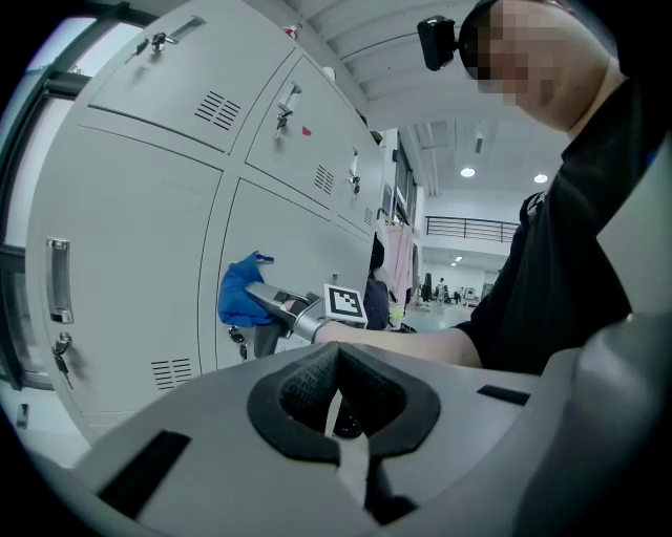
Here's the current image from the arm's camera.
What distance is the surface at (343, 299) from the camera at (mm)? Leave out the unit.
238
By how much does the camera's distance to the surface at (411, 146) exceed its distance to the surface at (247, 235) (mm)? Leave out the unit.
3277
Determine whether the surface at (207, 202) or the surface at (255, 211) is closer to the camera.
surface at (207, 202)
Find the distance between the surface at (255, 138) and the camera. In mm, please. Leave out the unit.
233
